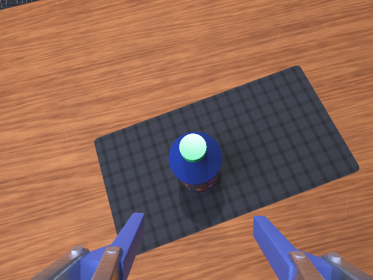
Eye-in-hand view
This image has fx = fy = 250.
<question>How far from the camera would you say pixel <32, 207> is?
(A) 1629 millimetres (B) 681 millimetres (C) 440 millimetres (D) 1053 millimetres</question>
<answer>C</answer>
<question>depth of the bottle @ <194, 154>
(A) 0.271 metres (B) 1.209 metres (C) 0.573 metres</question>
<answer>A</answer>
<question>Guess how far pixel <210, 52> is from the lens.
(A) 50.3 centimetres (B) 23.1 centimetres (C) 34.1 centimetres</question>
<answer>A</answer>
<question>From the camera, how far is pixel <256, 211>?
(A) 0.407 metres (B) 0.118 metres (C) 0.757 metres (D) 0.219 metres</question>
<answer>A</answer>
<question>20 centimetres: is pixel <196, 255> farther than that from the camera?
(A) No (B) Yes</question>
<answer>B</answer>
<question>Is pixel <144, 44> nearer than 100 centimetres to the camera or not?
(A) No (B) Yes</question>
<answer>B</answer>
